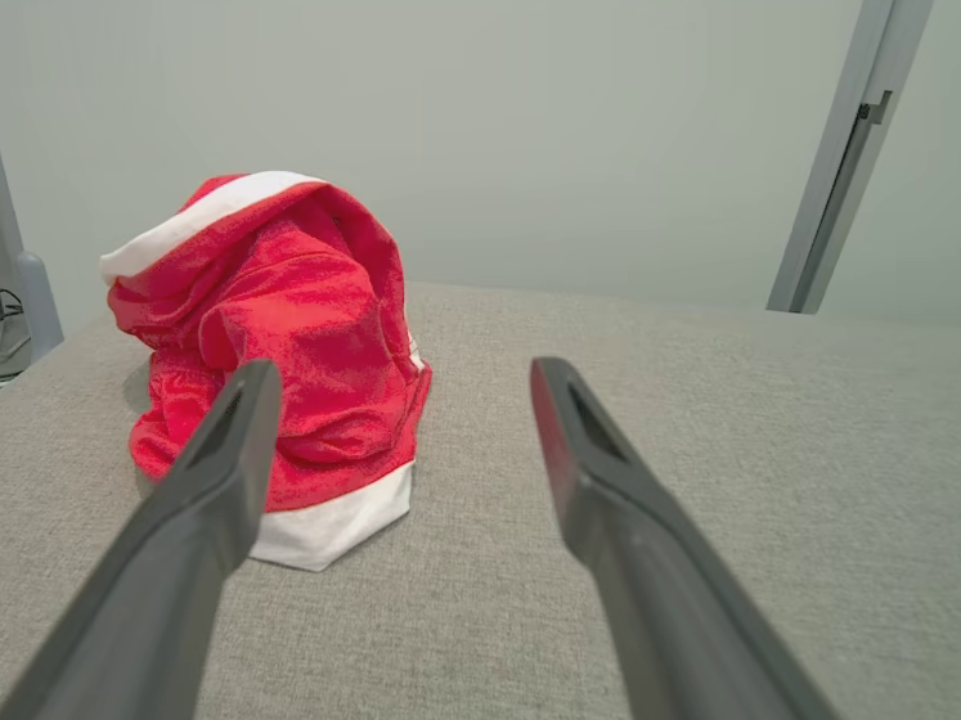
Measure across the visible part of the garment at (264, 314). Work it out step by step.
True span ≈ 16.5 cm
Opposite edges: (242, 175), (305, 567)
Span in pixels = √((305 - 242)² + (567 - 175)²) = 397 px
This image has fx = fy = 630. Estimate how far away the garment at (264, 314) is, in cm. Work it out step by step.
Depth = focal length × true span / span in pixels = 630 × 16.5 / 397 = 26.2 cm
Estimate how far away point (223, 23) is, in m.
0.678
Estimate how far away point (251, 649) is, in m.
0.216
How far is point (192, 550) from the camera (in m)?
0.071
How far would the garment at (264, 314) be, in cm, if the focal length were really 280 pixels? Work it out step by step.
Depth = focal length × true span / span in pixels = 280 × 16.5 / 397 = 11.6 cm
